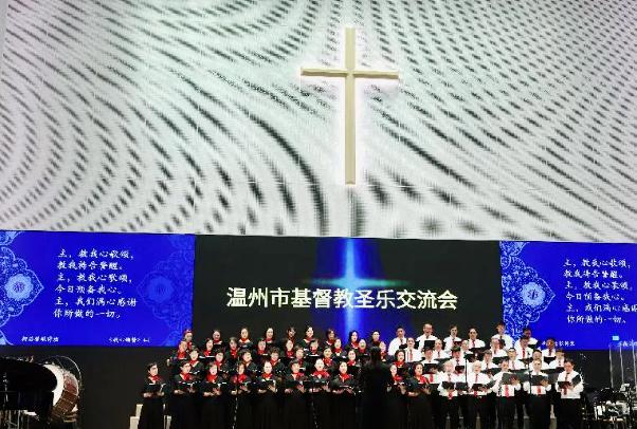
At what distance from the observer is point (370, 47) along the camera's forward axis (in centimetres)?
1266

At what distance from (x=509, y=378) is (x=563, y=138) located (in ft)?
15.3

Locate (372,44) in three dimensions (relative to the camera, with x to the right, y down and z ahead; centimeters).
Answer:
(95, -295, 1267)

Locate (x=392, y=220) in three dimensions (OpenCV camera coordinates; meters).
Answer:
(1.23, 0.10, 12.16)

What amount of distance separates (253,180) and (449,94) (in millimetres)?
3729

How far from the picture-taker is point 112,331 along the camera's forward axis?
11.4 m

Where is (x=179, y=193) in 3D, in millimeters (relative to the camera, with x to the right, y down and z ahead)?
(-2260, -335, 11828)

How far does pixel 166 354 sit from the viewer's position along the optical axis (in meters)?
11.4

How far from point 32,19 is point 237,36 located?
3.40 meters

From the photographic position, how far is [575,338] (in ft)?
40.2

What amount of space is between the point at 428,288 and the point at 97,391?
5.52 m

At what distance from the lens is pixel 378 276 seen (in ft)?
39.5

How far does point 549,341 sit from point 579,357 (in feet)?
4.80

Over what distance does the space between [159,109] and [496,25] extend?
20.0ft

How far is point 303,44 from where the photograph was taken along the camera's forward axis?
12.5 metres

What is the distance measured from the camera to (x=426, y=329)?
11.3 meters

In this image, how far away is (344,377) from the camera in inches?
394

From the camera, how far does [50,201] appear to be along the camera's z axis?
11.6 m
